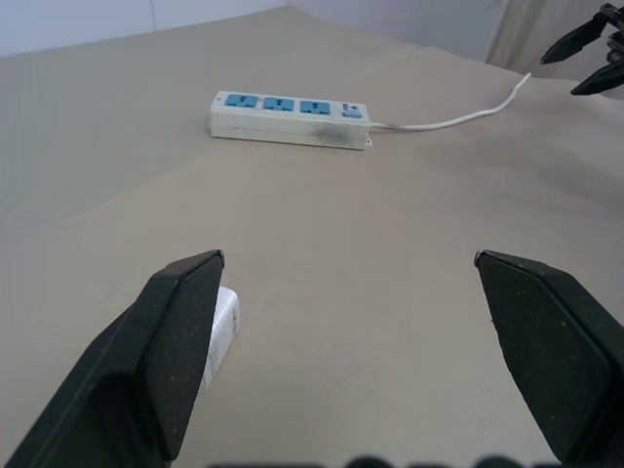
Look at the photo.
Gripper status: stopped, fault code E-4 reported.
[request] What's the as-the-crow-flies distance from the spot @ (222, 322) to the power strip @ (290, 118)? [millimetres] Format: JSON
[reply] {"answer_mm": 260}
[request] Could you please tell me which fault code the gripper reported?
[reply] The gripper reported fault code E-4.
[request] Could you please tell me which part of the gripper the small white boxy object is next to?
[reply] The left gripper finger
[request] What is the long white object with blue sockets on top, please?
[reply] A power strip
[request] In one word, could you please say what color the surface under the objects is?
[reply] Beige
